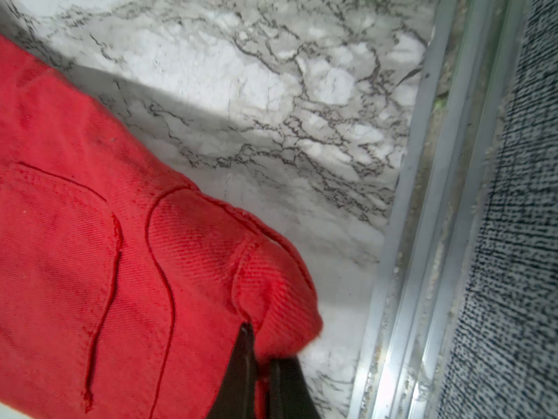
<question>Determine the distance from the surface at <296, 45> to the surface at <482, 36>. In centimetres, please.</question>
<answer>12.8 cm</answer>
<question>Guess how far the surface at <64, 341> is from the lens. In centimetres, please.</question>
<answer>13.2 cm</answer>
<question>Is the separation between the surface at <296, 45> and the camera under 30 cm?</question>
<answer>Yes</answer>
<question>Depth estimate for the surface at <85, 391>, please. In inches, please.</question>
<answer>5.3 in</answer>
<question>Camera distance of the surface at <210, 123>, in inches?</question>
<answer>5.9 in</answer>
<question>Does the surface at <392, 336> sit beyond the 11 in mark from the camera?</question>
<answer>No</answer>
